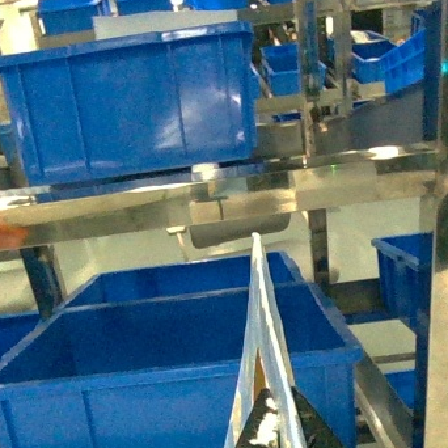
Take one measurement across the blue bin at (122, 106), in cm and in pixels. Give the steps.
Physical span: about 31.7 cm
Edges: (13, 122), (250, 88)
Apparent span = sqrt((250 - 13)^2 + (122 - 88)^2) = 239 px
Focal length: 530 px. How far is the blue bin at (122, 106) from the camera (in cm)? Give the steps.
Depth = focal length * physical span / apparent span = 530 * 31.7 / 239 = 70.3 cm
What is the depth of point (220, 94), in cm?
69.7
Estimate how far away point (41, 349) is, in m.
0.826
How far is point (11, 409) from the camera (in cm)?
62.8
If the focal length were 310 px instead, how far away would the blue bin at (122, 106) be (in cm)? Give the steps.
Depth = focal length * physical span / apparent span = 310 * 31.7 / 239 = 41.1 cm
